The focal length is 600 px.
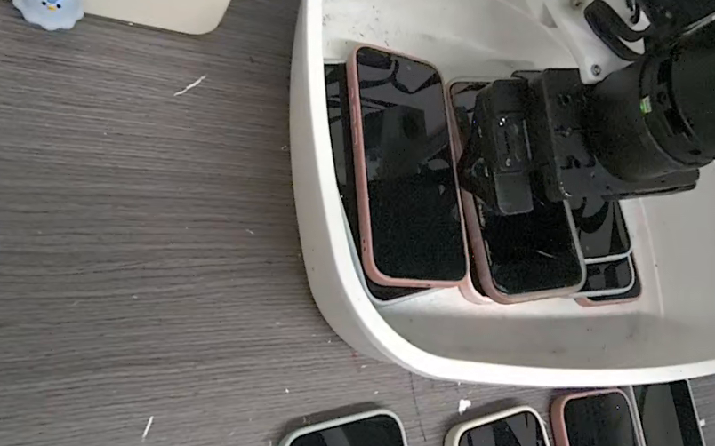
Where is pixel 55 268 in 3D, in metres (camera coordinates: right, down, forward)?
(-0.137, 0.020, 0.277)

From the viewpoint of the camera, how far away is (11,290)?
26.6 cm

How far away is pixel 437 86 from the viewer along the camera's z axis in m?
0.411

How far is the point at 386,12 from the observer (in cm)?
43.0

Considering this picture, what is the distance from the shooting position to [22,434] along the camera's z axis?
250 millimetres

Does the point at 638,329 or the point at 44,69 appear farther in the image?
the point at 638,329

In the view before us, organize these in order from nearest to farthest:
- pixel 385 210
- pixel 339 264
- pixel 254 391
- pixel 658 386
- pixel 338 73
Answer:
1. pixel 339 264
2. pixel 254 391
3. pixel 385 210
4. pixel 338 73
5. pixel 658 386

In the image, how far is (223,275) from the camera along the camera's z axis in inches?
12.39

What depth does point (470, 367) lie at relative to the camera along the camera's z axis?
0.275 meters

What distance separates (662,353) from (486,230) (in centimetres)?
16.1

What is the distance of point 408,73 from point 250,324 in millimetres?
191

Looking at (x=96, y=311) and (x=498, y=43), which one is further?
(x=498, y=43)

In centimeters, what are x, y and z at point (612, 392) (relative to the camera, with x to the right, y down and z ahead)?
(18.4, 11.4, 42.0)

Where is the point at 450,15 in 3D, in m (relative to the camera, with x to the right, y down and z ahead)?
(0.071, -0.146, 0.450)

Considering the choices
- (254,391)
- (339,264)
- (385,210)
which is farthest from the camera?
(385,210)

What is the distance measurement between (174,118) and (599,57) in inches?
9.08

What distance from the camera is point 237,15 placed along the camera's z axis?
0.376m

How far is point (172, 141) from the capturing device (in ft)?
1.069

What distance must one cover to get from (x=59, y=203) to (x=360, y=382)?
6.94 inches

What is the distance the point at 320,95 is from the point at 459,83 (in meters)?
0.169

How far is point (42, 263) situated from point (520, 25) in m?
0.375

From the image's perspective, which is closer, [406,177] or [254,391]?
[254,391]

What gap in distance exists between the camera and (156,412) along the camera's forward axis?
10.92 inches
